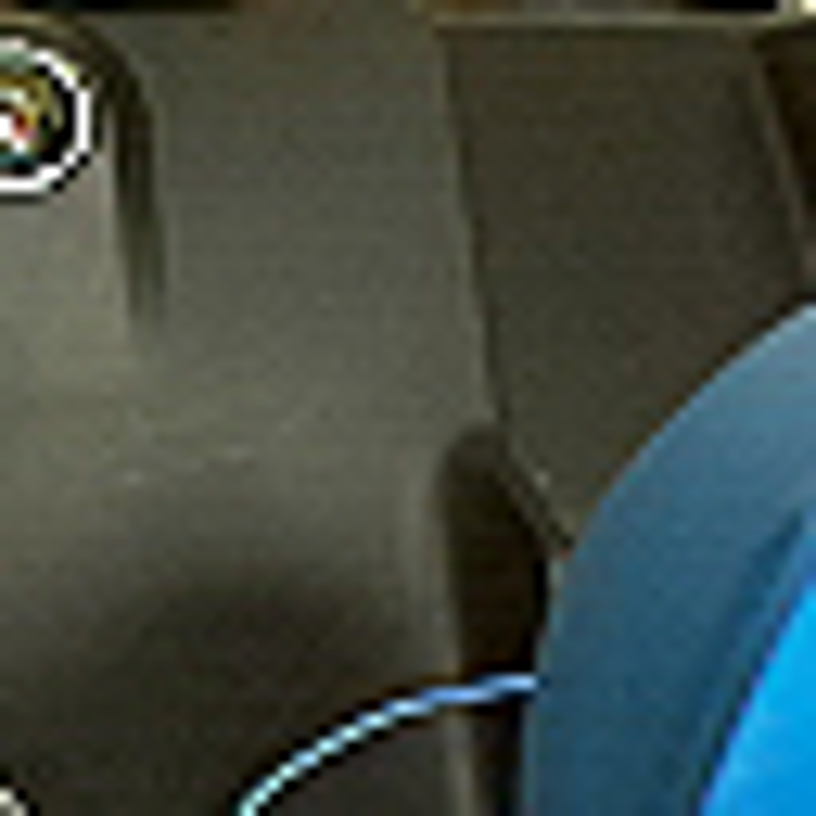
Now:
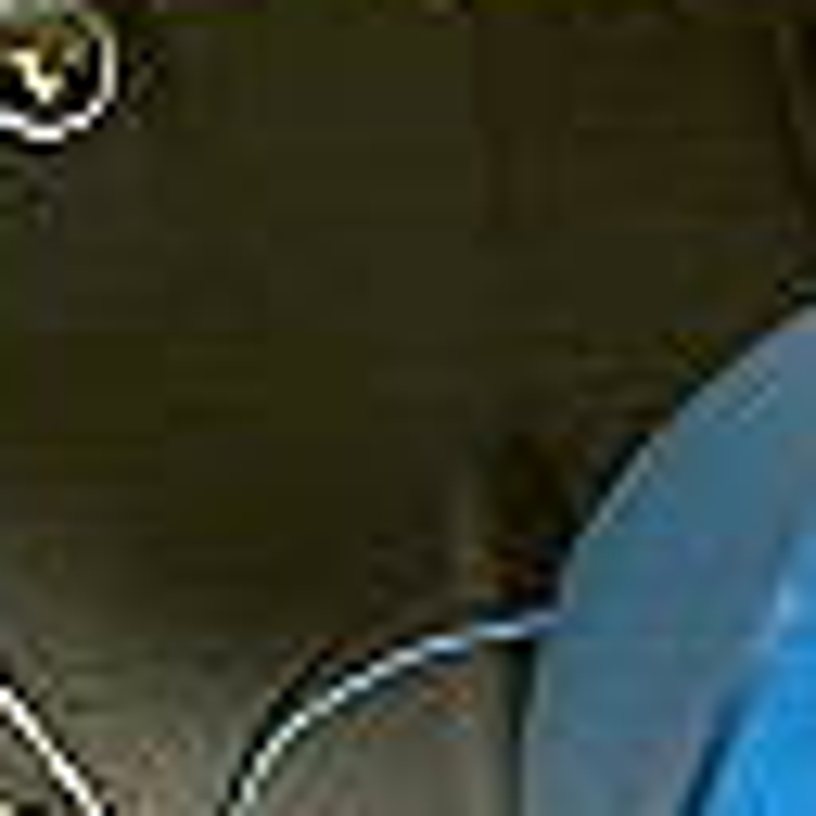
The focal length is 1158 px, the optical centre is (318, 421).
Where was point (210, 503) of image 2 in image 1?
[187, 553]
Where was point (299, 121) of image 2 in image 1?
[275, 167]
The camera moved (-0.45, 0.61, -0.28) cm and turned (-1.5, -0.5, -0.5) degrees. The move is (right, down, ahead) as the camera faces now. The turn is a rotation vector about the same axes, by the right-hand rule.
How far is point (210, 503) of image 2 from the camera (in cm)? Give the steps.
In image 1: (187, 553)
Lens distortion: small
Without the rotation = (187, 553) rotated by (1.5, 0.5, 0.5) degrees = (197, 521)
Shift in y = 521 - 503 = 18 px
Pixels from centre = 521 - 421 = 100 px
Depth = (focal length * move down - pixels from centre * move ahead) / shift = (1158 * 0.61 - 100 * (-0.28)) / 18 = (706.38 - (-28)) / 18 = 734.38 / 18 = 40.8 cm
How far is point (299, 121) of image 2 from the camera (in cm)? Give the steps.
In image 1: (275, 167)
Lens distortion: small
Without the rotation = (275, 167) rotated by (1.5, 0.5, 0.5) degrees = (287, 135)
Shift in y = 135 - 121 = 14 px
Pixels from centre = 135 - 421 = -286 px
Depth = (focal length * move down - pixels from centre * move ahead) / shift = (1158 * 0.61 - (-286) * (-0.28)) / 14 = (706.38 - 80.08) / 14 = 626.3 / 14 = 44.7 cm
